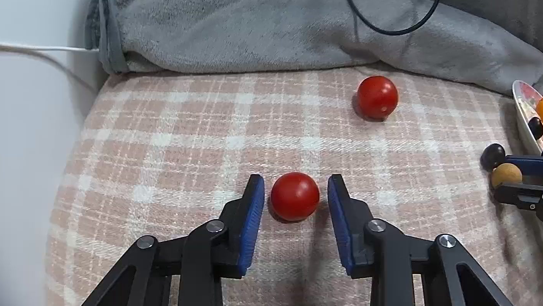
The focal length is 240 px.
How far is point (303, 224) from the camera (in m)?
0.120
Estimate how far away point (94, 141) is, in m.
0.124
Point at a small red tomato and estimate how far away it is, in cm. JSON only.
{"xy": [295, 196], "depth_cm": 11.1}
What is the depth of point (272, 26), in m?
0.175
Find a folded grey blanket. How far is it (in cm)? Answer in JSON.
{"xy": [262, 17], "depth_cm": 17.4}
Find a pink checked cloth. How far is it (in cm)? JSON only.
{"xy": [184, 133], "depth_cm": 14.3}
